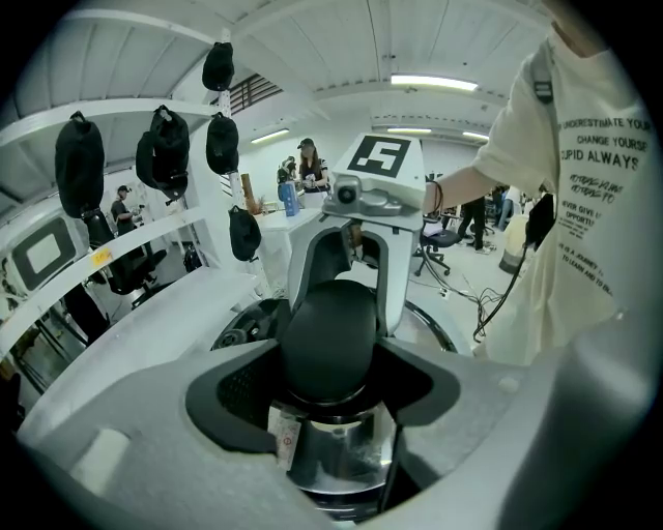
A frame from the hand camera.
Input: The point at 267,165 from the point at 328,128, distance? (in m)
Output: I get 1.960m.
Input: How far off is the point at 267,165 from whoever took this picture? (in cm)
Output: That's 392.6cm.
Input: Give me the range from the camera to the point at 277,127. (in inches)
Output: About 133.6in.
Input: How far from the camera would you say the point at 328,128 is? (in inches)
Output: About 129.6in.
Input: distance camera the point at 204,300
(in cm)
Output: It's about 65.5cm away.
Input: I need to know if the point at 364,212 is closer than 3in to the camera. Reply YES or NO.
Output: NO
